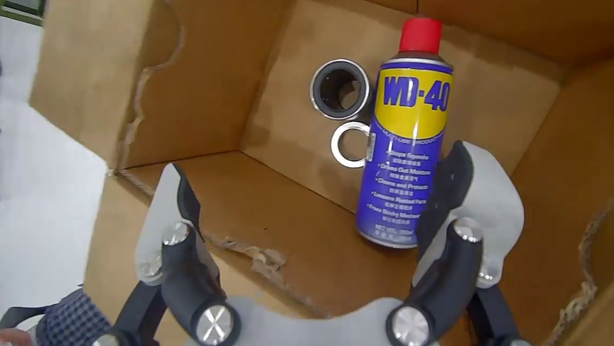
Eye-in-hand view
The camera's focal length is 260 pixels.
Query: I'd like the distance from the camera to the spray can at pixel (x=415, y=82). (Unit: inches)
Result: approximately 7.8 inches
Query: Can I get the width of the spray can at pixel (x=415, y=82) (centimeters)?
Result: approximately 6.1 centimeters
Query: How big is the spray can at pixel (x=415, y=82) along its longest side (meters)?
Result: approximately 0.193 meters
